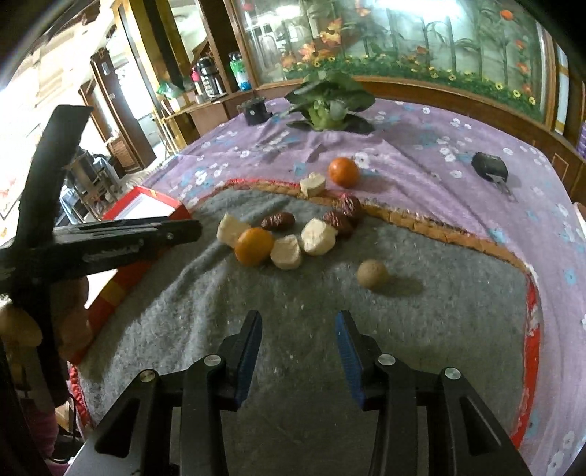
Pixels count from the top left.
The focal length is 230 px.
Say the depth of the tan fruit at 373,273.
148 mm
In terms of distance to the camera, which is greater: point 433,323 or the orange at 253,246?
the orange at 253,246
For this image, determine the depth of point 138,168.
2913 mm
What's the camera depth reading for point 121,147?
2651 mm
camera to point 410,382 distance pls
61 mm
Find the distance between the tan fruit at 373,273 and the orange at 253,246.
92 mm
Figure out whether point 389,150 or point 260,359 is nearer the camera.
point 260,359
